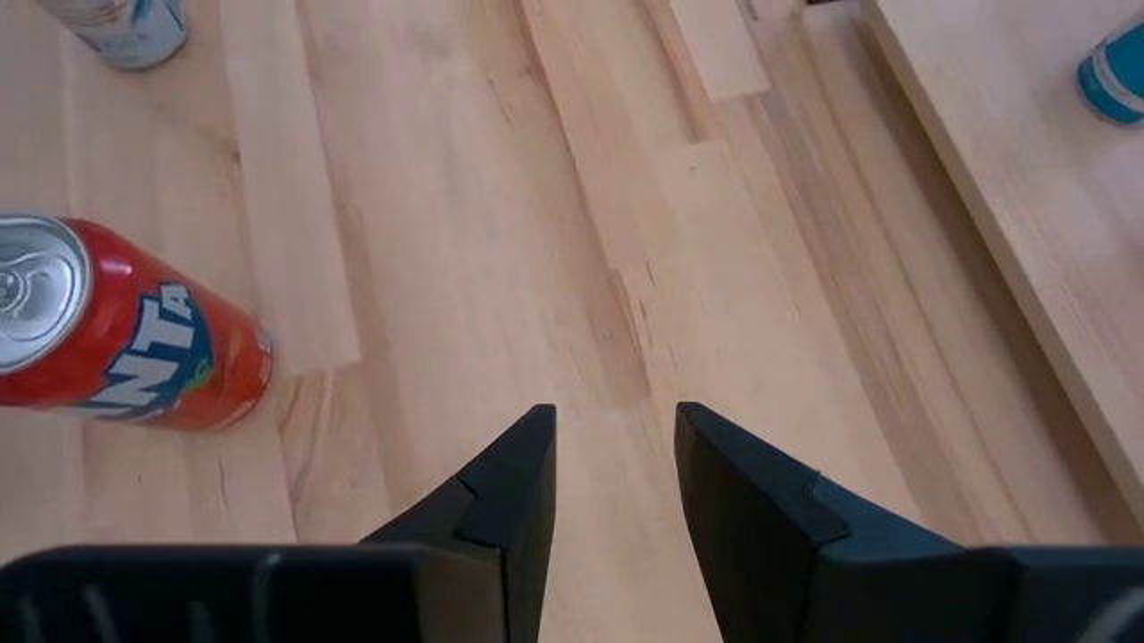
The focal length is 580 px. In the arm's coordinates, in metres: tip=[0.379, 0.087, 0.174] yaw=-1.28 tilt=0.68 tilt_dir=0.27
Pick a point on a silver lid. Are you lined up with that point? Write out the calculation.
Silver lid: at (45, 265)
Going straight down, the gripper lands at: (583, 481)
Offset right in the picture ≈ -0.174 m
Offset up in the picture ≈ 0.057 m
Picture right, in the arm's axes = (cos(yaw), sin(yaw)) = (cos(-1.28), sin(-1.28)) = (0.287, -0.958)
Picture up, in the arm's axes = (-sin(yaw), cos(yaw)) = (0.958, 0.287)
Move = offset right × picture right + offset up × picture up = -0.174 × (0.287, -0.958) + 0.057 × (0.958, 0.287) = (0.005, 0.183) m
New position = tip + move = (0.379, 0.087) + (0.005, 0.183) = (0.384, 0.270) m
Distance to move = √(0.005² + 0.183²) = 0.183 m
Lined up (within 0.02 m)? 0.183 ≥ 0.02, so no
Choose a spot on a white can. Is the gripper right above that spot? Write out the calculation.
White can: at (133, 29)
Going straight down, the gripper lands at: (583, 481)
Offset right in the picture ≈ -0.248 m
Offset up in the picture ≈ 0.235 m
Picture right, in the arm's axes = (cos(yaw), sin(yaw)) = (cos(-1.28), sin(-1.28)) = (0.287, -0.958)
Picture up, in the arm's axes = (-sin(yaw), cos(yaw)) = (0.958, 0.287)
Move = offset right × picture right + offset up × picture up = -0.248 × (0.287, -0.958) + 0.235 × (0.958, 0.287) = (0.154, 0.305) m
New position = tip + move = (0.379, 0.087) + (0.154, 0.305) = (0.533, 0.392) m
Distance to move = √(0.154² + 0.305²) = 0.342 m
Lined up (within 0.02 m)? 0.342 ≥ 0.02, so no
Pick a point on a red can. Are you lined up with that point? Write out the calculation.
Red can: at (129, 349)
Going straight down, the gripper lands at: (583, 481)
Offset right in the picture ≈ -0.156 m
Offset up in the picture ≈ 0.035 m
Picture right, in the arm's axes = (cos(yaw), sin(yaw)) = (cos(-1.28), sin(-1.28)) = (0.287, -0.958)
Picture up, in the arm's axes = (-sin(yaw), cos(yaw)) = (0.958, 0.287)
Move = offset right × picture right + offset up × picture up = -0.156 × (0.287, -0.958) + 0.035 × (0.958, 0.287) = (-0.011, 0.159) m
New position = tip + move = (0.379, 0.087) + (-0.011, 0.159) = (0.368, 0.246) m
Distance to move = √((-0.011)² + 0.159²) = 0.159 m
Lined up (within 0.02 m)? 0.159 ≥ 0.02, so no
